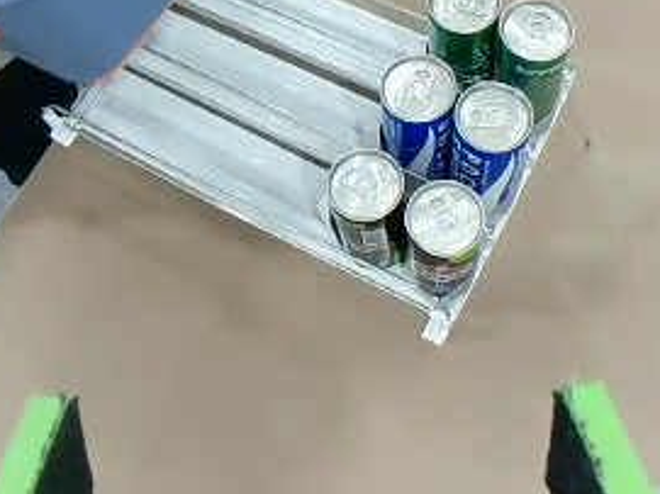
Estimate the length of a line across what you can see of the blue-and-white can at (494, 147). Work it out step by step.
Actual size ≈ 5.0 cm
Edge pixels: (454, 139), (526, 154)
Size in pixels = √((526 − 454)² + (154 − 139)²) = 74 px
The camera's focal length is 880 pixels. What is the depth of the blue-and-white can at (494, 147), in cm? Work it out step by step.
Distance from the camera = focal length × actual size / size in pixels = 880 × 5.0 / 74 = 59.5 cm
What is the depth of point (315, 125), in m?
0.725
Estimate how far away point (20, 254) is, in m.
0.710
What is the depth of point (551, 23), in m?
0.589
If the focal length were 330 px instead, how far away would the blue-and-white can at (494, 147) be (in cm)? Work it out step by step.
Distance from the camera = focal length × actual size / size in pixels = 330 × 5.0 / 74 = 22.3 cm
